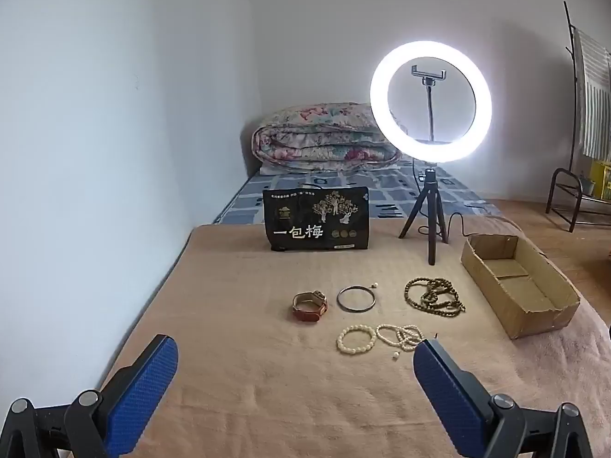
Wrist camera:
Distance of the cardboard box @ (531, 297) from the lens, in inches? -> The depth is 16.6 inches.
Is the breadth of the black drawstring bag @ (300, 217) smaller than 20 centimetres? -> yes
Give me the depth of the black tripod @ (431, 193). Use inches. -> 22.0 inches.
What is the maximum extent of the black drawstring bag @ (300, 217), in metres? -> around 0.239 metres
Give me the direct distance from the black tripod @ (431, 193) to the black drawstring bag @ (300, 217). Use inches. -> I'd say 11.9 inches.
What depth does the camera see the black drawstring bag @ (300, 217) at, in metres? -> Close to 0.641 metres.
